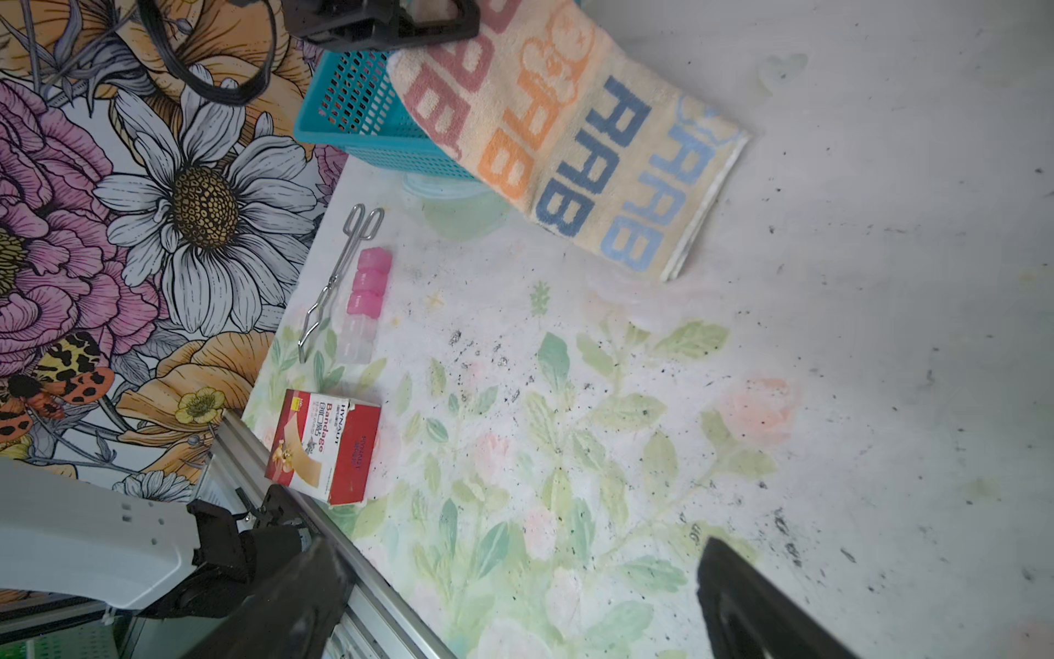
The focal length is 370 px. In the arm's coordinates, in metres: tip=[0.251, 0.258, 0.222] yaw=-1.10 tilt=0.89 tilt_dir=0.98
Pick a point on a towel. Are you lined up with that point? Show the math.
Towel: at (587, 140)
Where the gripper would land if lowered vertically: (661, 495)
Offset right in the picture ≈ -0.017 m
Offset up in the picture ≈ 0.247 m
Picture right, in the arm's axes = (cos(yaw), sin(yaw)) = (cos(-1.10), sin(-1.10)) = (0.454, -0.891)
Picture up, in the arm's axes = (-sin(yaw), cos(yaw)) = (0.891, 0.454)
Move = offset right * picture right + offset up * picture up = -0.017 * (0.454, -0.891) + 0.247 * (0.891, 0.454) = (0.212, 0.127) m
Goal = tip + move = (0.251, 0.258) + (0.212, 0.127) = (0.463, 0.385) m
Distance to move = sqrt(0.212^2 + 0.127^2) = 0.247 m
Lined up (within 0.02 m)? 0.247 >= 0.02, so no
